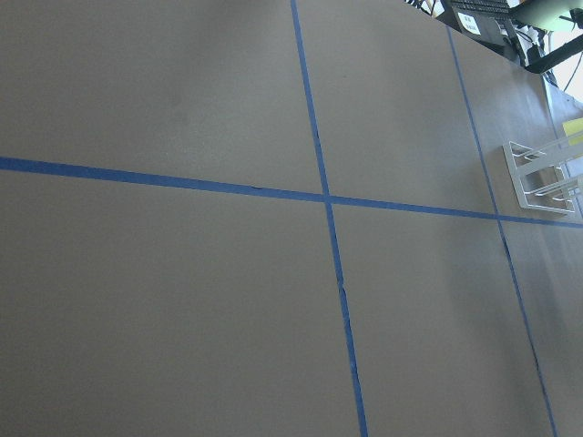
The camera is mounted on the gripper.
What depth does the camera see the surface at (467, 248) at in cm? Answer in a sentence. Answer: Measured from the camera, the surface at (467, 248) is 64.4 cm away.
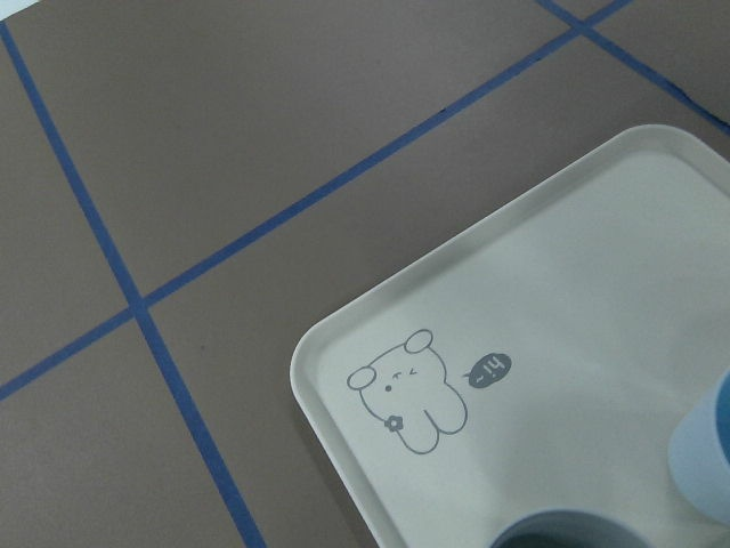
What depth does the camera see the surface at (136, 143) at in cm? Answer in a sentence. Answer: Measured from the camera, the surface at (136, 143) is 42.9 cm away.
